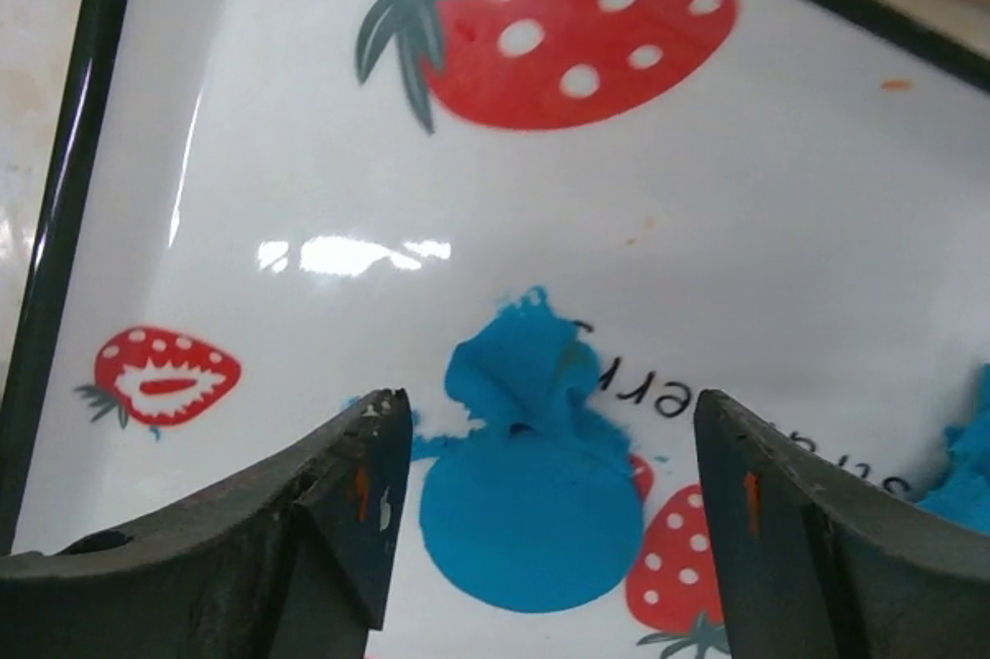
How deep is the white strawberry tray at (814,230) relative to the fingertips, in the gripper's pointing direction? Answer: 4.6 cm
What is the remaining forward travel for the fingers to reach the smooth round blue dumpling wrapper at (528,505)? Answer: 0.7 cm
do i go right to grab the white strawberry tray at (814,230)? Reply YES or NO. Answer: YES
Is the gripper's aim off the smooth round blue dumpling wrapper at (528,505) by no more than 5 cm? Reply YES or NO. Answer: NO
